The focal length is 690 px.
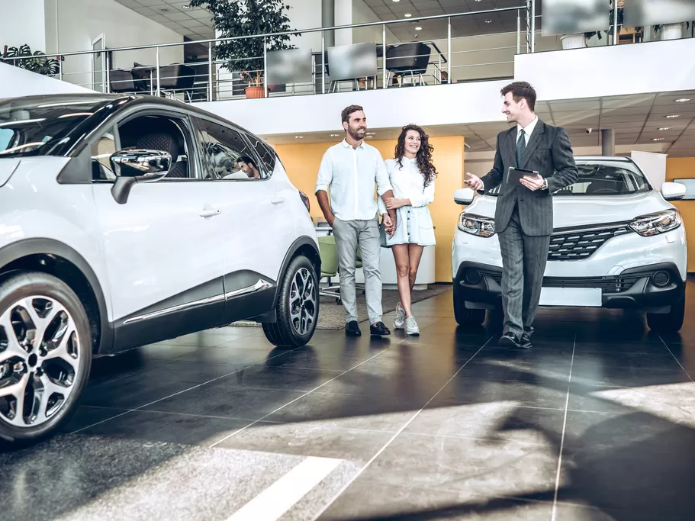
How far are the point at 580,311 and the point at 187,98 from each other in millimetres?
8333

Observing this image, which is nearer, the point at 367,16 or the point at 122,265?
the point at 122,265

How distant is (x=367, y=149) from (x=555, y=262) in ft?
4.99

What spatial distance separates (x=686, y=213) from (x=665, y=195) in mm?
11524

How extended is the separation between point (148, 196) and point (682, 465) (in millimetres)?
2185

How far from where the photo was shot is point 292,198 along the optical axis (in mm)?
4306

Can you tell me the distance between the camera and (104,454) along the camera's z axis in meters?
2.27

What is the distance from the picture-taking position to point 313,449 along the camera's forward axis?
2.32 meters

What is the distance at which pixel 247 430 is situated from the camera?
256cm

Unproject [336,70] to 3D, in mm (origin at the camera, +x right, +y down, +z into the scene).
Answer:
(-182, -2995, 10866)

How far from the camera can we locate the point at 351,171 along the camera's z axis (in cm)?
489

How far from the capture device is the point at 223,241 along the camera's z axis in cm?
336

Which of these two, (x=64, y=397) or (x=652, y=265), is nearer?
(x=64, y=397)

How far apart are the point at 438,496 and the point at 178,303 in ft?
5.10

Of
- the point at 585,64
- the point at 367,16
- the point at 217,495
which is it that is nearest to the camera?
the point at 217,495

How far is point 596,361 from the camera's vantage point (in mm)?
3973

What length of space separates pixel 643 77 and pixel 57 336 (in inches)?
323

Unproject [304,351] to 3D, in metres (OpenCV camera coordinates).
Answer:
(-0.28, 0.58, 4.39)

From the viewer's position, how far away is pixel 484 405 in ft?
9.59

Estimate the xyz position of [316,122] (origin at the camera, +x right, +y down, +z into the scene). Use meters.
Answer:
(-0.50, -2.22, 11.07)

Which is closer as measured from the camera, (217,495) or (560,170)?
(217,495)

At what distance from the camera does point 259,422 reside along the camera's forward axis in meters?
2.67

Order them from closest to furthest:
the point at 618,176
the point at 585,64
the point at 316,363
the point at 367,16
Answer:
the point at 316,363 < the point at 618,176 < the point at 585,64 < the point at 367,16
